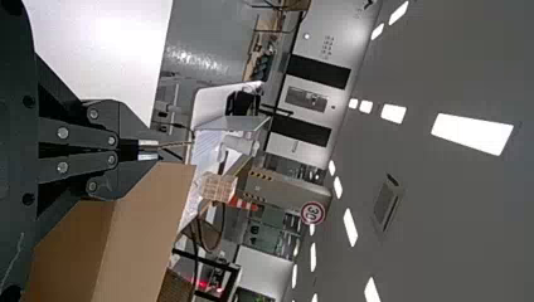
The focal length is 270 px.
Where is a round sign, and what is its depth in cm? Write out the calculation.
Position in the image: (312, 212)
Edge pixels: (301, 213), (325, 213)
Apparent size = 325 − 301 = 24 px
True size ≈ 43.8 cm
Depth = focal length × true size ÷ apparent size = 270 × 43.8 ÷ 24 = 492.8 cm
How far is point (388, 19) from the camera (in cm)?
789.4
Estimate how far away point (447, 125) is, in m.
3.069
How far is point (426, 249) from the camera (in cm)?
283.6
